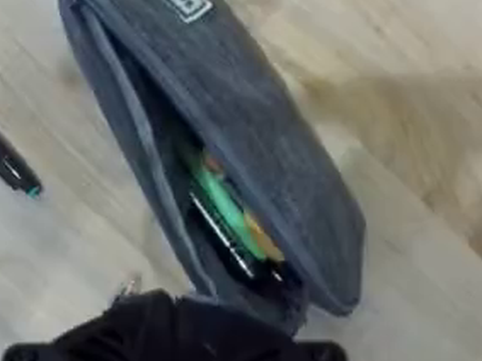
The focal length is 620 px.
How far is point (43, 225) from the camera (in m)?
0.39
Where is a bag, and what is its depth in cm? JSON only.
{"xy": [186, 84], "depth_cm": 25.9}
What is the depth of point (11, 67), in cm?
37.2
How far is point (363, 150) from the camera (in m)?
0.35
